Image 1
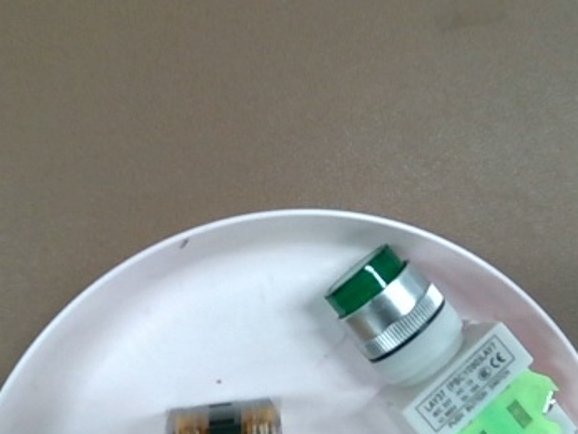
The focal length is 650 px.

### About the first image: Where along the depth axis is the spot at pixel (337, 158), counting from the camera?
It's 7.8 inches away.

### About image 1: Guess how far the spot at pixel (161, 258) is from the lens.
Roughly 7.0 inches.

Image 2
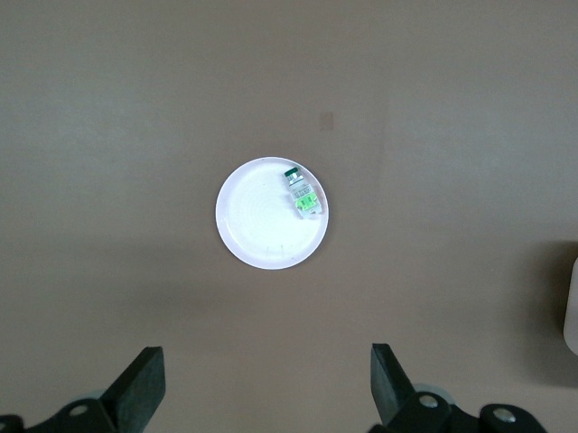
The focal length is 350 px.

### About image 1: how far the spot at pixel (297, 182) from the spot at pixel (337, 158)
Estimated: 0.6 inches.

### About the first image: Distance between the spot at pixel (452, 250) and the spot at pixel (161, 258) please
About 3.2 inches apart.

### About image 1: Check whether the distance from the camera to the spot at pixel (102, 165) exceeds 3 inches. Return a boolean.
true

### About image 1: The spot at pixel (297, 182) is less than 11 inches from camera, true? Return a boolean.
true

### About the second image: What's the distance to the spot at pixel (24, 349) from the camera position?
24.2 inches from the camera.

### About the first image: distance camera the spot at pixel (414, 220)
About 7.8 inches from the camera.

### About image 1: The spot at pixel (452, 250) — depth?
7.0 inches or so.

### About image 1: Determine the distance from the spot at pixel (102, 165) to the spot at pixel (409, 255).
My estimate is 3.6 inches.

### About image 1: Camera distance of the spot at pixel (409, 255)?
The spot at pixel (409, 255) sits about 7.2 inches away.

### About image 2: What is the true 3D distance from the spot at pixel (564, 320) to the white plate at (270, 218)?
Estimated: 21.0 inches.

